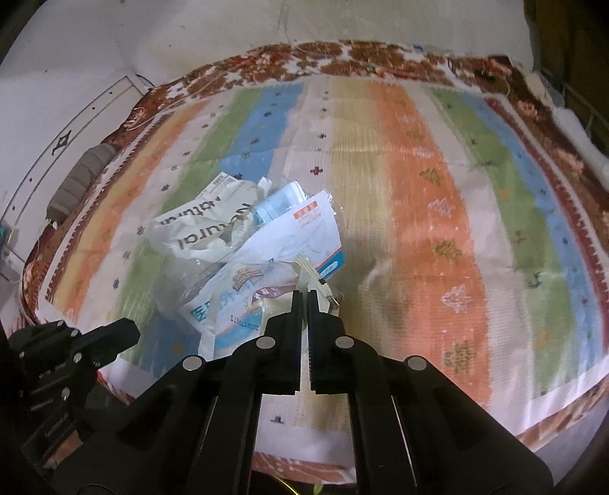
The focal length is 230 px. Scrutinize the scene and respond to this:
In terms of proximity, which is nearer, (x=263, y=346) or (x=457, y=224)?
(x=263, y=346)

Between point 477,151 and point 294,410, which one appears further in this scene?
point 477,151

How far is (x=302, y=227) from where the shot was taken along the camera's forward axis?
0.215 meters

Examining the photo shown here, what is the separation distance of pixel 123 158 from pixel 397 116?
858mm

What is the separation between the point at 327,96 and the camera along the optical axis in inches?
20.52

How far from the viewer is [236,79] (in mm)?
727

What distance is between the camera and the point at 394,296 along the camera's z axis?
9.40 inches

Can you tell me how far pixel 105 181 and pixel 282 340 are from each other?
83.5 cm

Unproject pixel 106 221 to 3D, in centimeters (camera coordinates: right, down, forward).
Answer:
(-47.3, -4.7, 41.7)

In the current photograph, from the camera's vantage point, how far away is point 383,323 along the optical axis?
222mm

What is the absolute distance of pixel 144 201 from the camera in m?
0.420

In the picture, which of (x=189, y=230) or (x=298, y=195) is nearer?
(x=189, y=230)

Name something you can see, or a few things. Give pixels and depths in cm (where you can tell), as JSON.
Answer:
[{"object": "snack wrapper", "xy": [247, 293]}, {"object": "crumpled bag", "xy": [206, 232], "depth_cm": 21.4}, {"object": "blanket", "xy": [419, 198], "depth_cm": 30.5}]

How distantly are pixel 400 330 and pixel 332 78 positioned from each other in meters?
0.709

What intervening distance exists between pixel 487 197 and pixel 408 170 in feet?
0.477

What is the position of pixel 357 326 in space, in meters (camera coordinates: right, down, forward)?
(0.057, 0.088, 0.224)

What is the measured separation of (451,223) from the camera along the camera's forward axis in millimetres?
275

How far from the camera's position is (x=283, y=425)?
0.576ft
